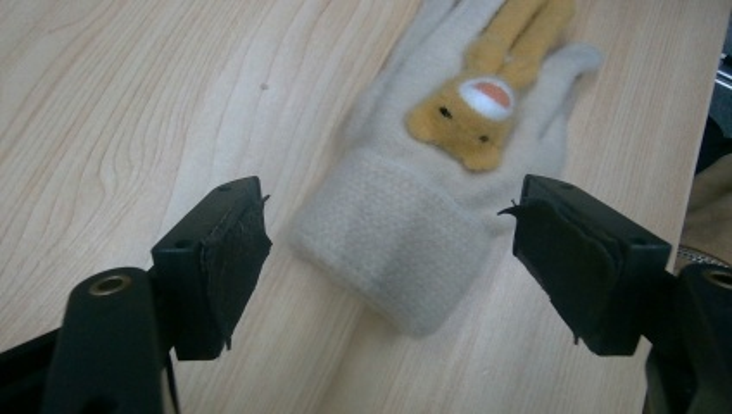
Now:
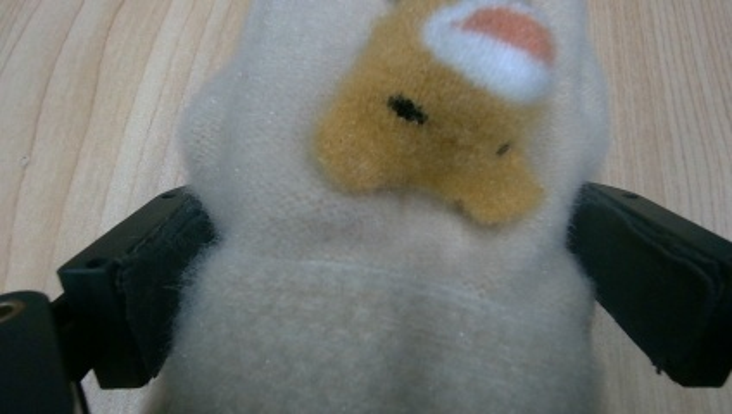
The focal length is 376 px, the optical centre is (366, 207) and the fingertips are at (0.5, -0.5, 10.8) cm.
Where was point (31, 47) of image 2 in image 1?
[272, 23]
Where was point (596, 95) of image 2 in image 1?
[560, 136]
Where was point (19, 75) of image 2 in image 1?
[265, 36]
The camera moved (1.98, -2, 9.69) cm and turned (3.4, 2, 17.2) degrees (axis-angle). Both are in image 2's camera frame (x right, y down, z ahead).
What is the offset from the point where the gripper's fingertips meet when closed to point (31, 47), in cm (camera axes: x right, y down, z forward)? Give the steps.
In image 1: (272, 23)
Lens distortion: small
Without the rotation = (272, 23) rotated by (-3.4, -2, -17.2) degrees = (214, 85)
Parallax in x = 214 − 31 = 183 px
Pixels from centre = 214 − 366 = -152 px
Depth = (focal length × move right − pixels from centre × move ahead) / parallax = (376 × 1.98 − (-152) × 9.69) / 183 = (744.48 − (-1472.88)) / 183 = 2217.36 / 183 = 12.1 cm
Right of the camera = (x − centre x) × depth / focal length = (31 − 366) × 12.1 / 376 = -10.8 cm
Down from the camera = (y − centre y) × depth / focal length = (47 − 207) × 12.1 / 376 = -5.1 cm
Offset = (right, down, depth) − fingertips = (-10.8, -5.1, 12.1) − (0.5, -0.5, 10.8) = (-11.3, -4.6, 1.3) cm
Is that point where the fingertips would close? no
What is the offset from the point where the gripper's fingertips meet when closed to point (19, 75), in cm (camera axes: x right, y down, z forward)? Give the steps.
In image 1: (265, 36)
Lens distortion: small
Without the rotation = (265, 36) rotated by (-3.4, -2, -17.2) degrees = (211, 99)
Parallax in x = 211 − 19 = 192 px
Pixels from centre = 211 − 366 = -155 px
Depth = (focal length × move right − pixels from centre × move ahead) / parallax = (376 × 1.98 − (-155) × 9.69) / 192 = (744.48 − (-1501.95)) / 192 = 2246.43 / 192 = 11.7 cm
Right of the camera = (x − centre x) × depth / focal length = (19 − 366) × 11.7 / 376 = -10.8 cm
Down from the camera = (y − centre y) × depth / focal length = (75 − 207) × 11.7 / 376 = -4.1 cm
Offset = (right, down, depth) − fingertips = (-10.8, -4.1, 11.7) − (0.5, -0.5, 10.8) = (-11.3, -3.6, 0.9) cm
Is that point where the fingertips would close? no
